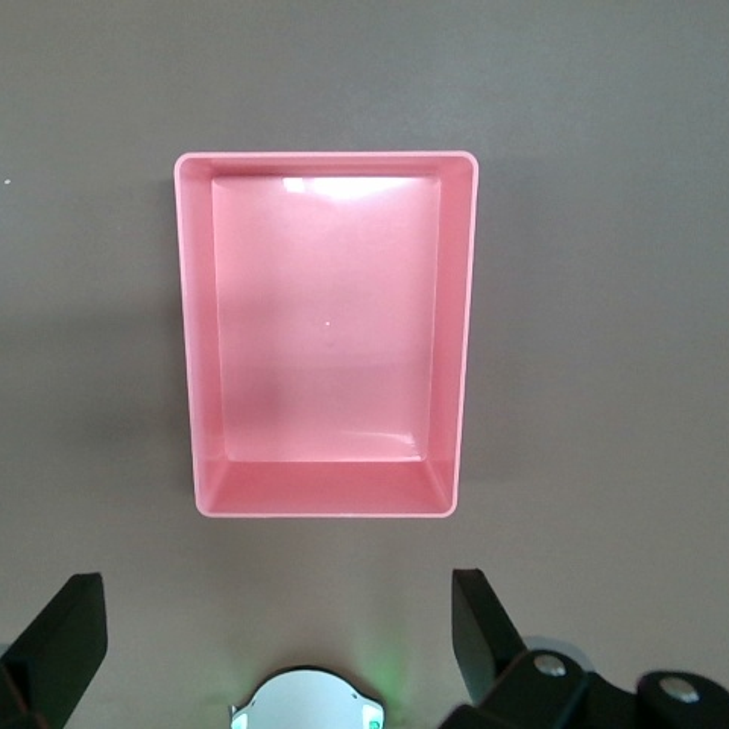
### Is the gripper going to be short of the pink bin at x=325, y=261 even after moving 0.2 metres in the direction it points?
yes

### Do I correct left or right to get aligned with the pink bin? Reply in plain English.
I'm going with right.

